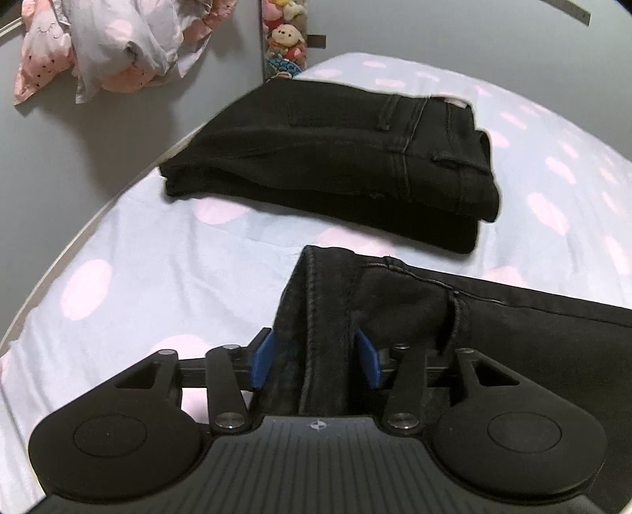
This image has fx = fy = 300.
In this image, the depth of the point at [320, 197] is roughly 0.26 m.
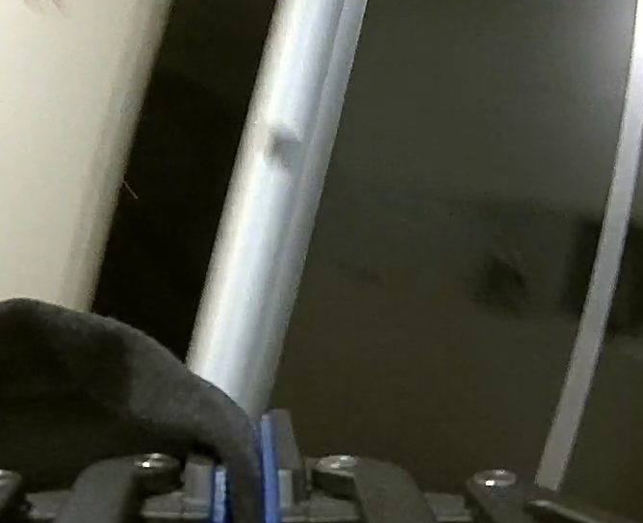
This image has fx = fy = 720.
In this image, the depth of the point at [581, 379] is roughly 1.43 m.
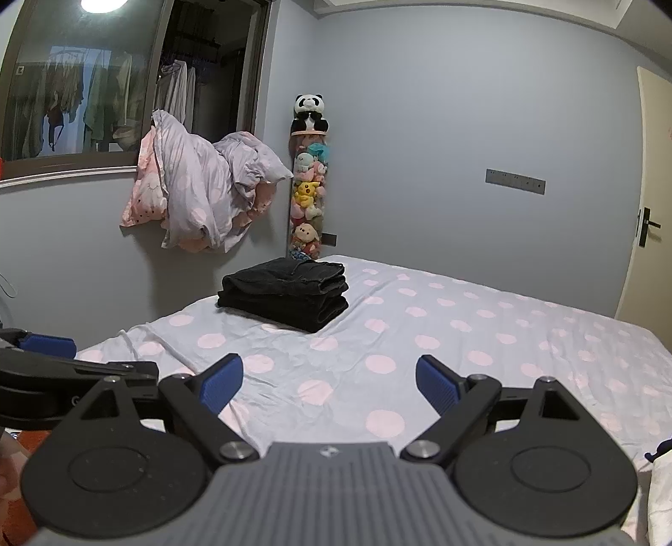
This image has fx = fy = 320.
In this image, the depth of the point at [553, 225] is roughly 1.65 m.
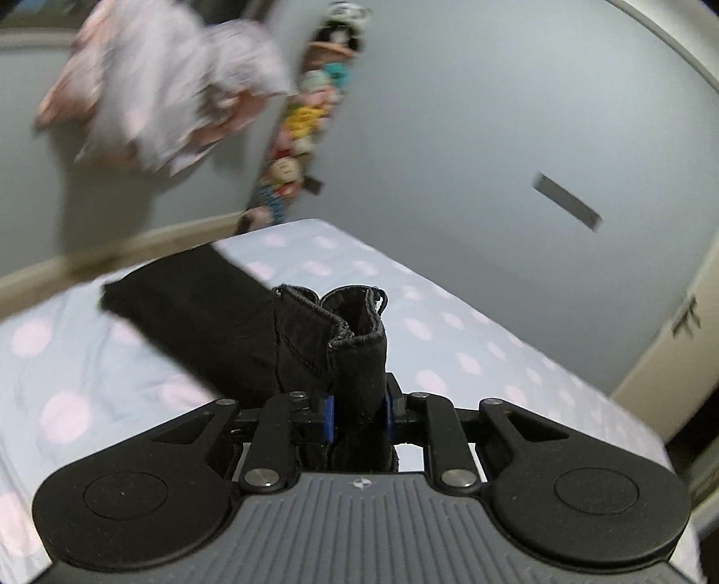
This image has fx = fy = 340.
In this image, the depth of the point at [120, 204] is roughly 1.02 m.
